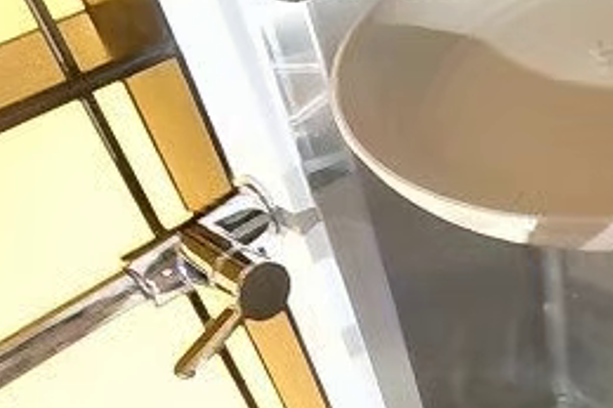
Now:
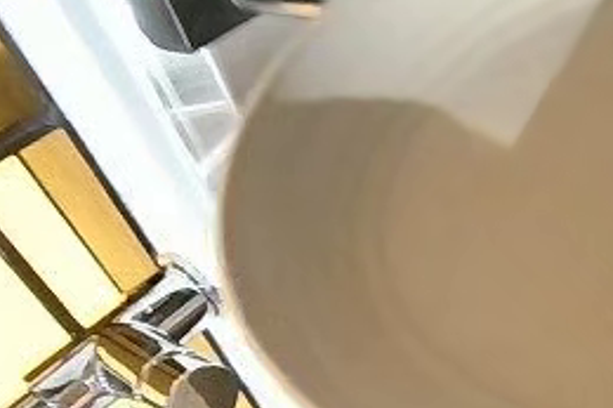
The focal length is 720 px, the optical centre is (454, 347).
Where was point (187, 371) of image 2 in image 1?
[253, 264]
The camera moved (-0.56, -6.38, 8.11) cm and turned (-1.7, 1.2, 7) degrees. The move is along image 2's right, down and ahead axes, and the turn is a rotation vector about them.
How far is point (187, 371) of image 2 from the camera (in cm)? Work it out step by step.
Same point in image 1: (253, 264)
Lens distortion: small
With the camera's turn undone = (253, 264) rotated by (1.7, -1.2, -7) degrees = (226, 268)
Parallax in y = 268 − 371 = -103 px
Pixels from centre = 268 − 347 = -79 px
Depth = (focal length × move down − pixels from centre × move ahead) / parallax = (720 × (-6.38) − (-79) × 8.11) / (-103) = (-4593.6 − (-640.69)) / (-103) = -3952.91 / (-103) = 38.4 cm
